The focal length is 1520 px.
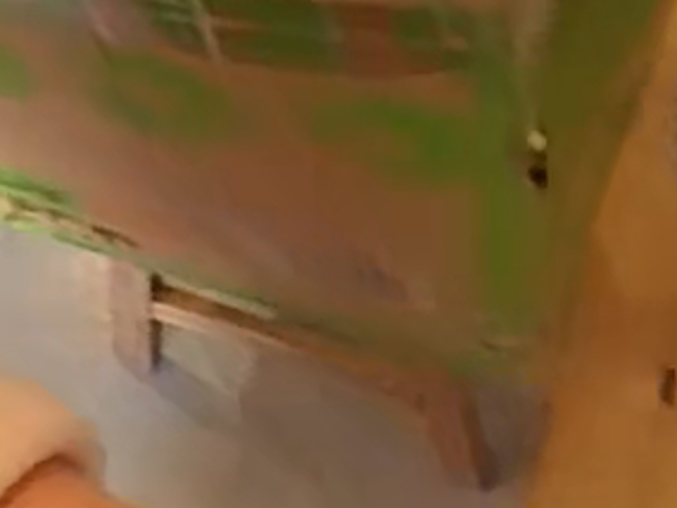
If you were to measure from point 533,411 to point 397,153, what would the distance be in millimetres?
564

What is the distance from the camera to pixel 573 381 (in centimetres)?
136.3

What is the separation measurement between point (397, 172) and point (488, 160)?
0.042 m

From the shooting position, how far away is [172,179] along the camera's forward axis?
0.708 meters

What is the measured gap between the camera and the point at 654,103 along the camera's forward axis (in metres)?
1.298

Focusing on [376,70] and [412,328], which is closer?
[376,70]

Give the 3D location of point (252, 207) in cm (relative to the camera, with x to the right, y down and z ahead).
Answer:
(-3.9, -2.1, 71.4)

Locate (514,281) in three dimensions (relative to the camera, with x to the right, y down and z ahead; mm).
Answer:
(84, 13, 719)

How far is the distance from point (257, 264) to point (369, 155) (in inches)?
7.57

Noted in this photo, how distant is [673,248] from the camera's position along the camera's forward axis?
1.326 meters

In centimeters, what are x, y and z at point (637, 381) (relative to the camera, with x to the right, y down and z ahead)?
(27.0, 11.5, 135.1)

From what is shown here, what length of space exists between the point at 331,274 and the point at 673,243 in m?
0.629

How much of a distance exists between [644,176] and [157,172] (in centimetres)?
70.9

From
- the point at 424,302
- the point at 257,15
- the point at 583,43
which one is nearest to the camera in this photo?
the point at 257,15

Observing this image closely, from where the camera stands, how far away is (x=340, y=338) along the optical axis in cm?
121.9

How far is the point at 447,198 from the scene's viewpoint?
64.2 cm

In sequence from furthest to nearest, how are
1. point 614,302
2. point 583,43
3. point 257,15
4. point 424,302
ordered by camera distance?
point 614,302, point 424,302, point 583,43, point 257,15

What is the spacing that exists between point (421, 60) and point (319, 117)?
0.066 m

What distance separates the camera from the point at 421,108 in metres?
0.579

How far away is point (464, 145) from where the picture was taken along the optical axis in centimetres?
59.9

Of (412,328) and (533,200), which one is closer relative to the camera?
(533,200)

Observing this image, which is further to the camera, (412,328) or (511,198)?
(412,328)

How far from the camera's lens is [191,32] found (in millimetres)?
554
